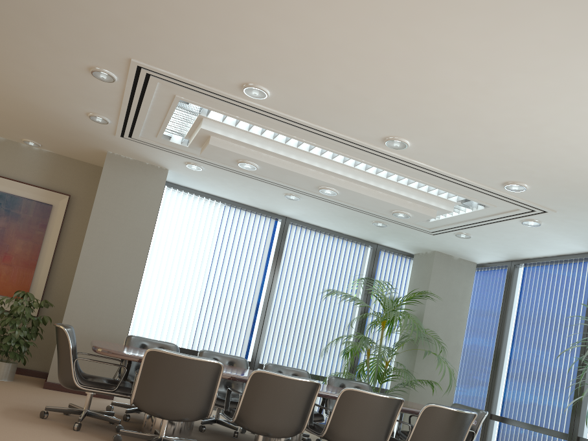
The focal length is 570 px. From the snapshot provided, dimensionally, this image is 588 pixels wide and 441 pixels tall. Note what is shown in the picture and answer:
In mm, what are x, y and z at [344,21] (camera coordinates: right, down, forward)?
(305, -1188, 3568)

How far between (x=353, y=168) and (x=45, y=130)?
3.82m

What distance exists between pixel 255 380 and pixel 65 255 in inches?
173

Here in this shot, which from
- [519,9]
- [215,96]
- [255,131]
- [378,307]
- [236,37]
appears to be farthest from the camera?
[378,307]

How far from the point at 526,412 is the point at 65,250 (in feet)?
21.9

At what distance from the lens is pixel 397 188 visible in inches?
245

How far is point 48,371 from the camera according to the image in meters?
7.57

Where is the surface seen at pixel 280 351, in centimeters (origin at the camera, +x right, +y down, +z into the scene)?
(-21, 201, 863)

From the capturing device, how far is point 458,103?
4237mm

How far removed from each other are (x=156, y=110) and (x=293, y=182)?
1.64 m

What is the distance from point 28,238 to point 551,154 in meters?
6.46

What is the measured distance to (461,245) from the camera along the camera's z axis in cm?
826

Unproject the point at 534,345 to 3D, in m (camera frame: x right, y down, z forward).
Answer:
(3.32, 1.72, 7.77)

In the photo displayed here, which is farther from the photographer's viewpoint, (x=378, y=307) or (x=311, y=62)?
(x=378, y=307)

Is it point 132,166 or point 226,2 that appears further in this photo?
point 132,166

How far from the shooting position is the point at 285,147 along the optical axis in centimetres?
584

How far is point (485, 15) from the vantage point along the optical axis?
3237 millimetres

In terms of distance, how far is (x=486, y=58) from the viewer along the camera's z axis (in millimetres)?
3623

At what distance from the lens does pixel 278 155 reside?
583 cm

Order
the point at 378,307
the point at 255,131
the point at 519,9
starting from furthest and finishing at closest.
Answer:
the point at 378,307
the point at 255,131
the point at 519,9

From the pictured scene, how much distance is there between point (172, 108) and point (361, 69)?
7.01ft

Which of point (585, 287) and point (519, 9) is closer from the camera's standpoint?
point (519, 9)

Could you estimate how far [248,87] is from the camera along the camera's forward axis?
4.67 m
